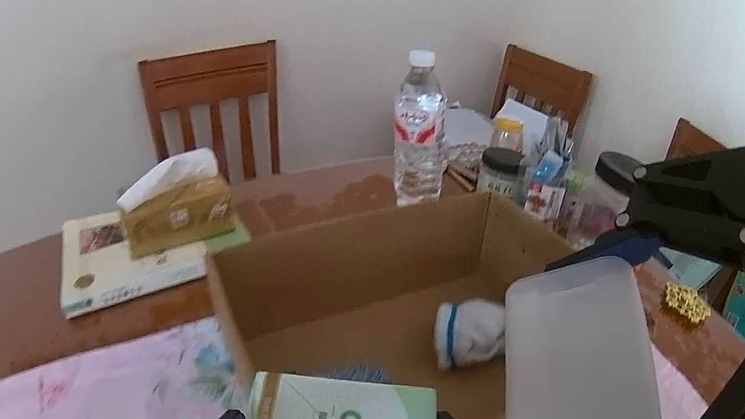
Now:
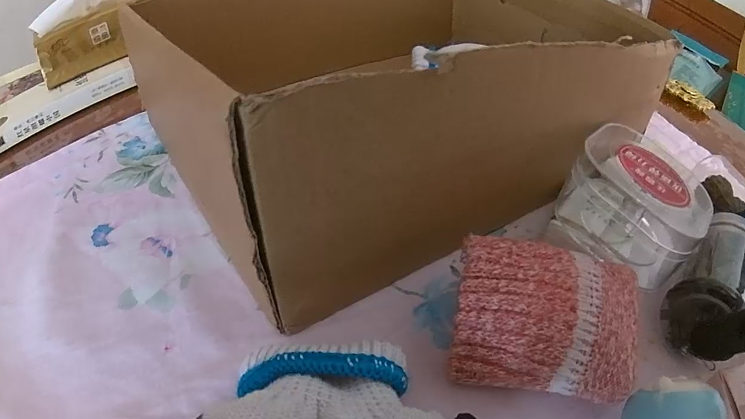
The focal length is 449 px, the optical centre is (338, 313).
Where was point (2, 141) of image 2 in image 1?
[90, 302]
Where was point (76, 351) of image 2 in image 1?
out of view
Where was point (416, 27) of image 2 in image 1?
[449, 258]
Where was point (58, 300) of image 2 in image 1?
out of view
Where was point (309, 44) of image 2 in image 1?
[356, 284]
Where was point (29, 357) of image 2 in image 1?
out of view
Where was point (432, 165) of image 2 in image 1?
out of view
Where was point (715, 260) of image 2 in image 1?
out of view
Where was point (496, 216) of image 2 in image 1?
out of view
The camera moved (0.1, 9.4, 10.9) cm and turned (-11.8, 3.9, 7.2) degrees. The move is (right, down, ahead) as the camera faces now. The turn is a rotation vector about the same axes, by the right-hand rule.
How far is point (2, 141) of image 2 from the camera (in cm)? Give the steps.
Match in image 1: (90, 302)
Lens distortion: too large to triangulate
Estimated depth ≈ 30.2 cm
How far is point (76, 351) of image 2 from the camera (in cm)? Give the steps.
Match in image 1: out of view, so can't triangulate
Estimated depth ≈ 18.3 cm
